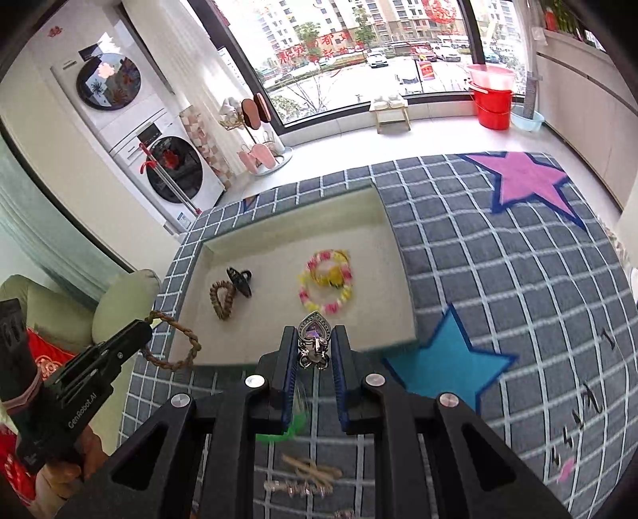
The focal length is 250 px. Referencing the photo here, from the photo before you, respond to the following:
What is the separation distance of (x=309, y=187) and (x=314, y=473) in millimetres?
400

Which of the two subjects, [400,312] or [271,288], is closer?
[400,312]

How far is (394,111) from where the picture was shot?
1.391 m

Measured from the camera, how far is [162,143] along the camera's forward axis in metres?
1.236

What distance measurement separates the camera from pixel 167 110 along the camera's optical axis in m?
1.220

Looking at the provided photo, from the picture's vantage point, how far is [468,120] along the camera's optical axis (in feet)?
4.192

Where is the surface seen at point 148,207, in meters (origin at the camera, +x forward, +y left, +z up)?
(1.206, 0.989, 0.393)

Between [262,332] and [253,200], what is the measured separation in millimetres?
282

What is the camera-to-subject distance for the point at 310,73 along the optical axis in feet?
4.628

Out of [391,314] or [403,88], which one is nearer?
[391,314]

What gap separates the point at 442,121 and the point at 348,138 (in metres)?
0.748

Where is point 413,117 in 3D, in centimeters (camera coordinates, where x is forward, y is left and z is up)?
(147.9, -76.7, 117.2)

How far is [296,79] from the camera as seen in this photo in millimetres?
1466

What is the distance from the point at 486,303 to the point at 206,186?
1.867 metres

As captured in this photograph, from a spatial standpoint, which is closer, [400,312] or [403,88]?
[400,312]

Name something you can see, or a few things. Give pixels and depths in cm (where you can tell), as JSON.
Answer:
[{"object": "tan band", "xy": [313, 469]}, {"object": "grey checked mat", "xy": [499, 280], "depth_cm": 19.7}, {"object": "green bangle", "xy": [293, 423]}, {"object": "purple stone", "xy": [315, 339], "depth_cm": 12.1}]

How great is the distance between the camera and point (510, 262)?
19.8 cm

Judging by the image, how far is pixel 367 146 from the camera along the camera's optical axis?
4.843ft
